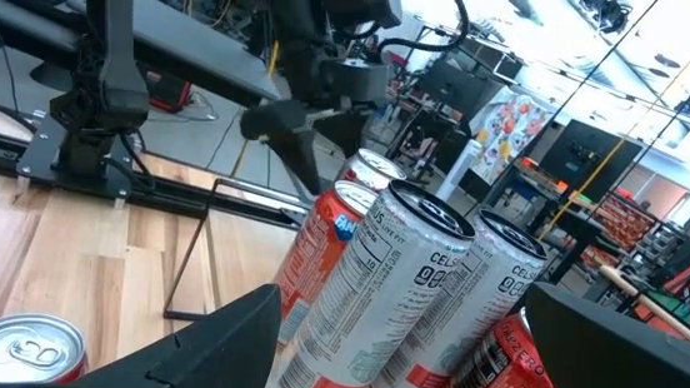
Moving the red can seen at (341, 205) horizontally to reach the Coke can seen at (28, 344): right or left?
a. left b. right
a. left
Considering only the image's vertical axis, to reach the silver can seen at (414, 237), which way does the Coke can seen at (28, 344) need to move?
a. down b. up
b. up
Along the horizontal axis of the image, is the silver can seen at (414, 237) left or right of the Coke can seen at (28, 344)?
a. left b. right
b. right
